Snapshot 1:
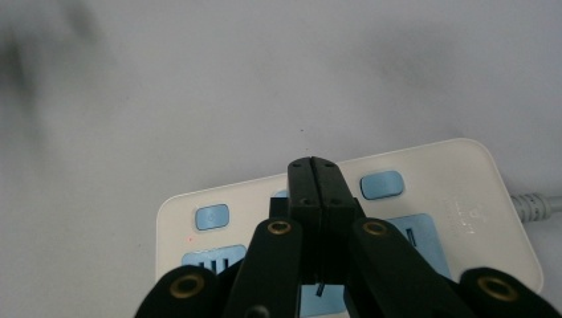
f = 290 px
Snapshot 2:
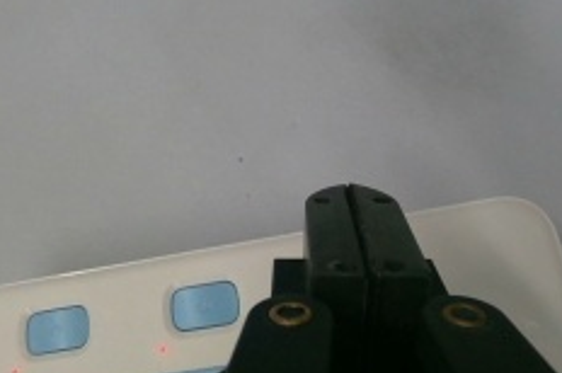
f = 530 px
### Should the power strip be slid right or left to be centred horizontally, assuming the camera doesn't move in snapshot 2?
right

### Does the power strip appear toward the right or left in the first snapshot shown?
right

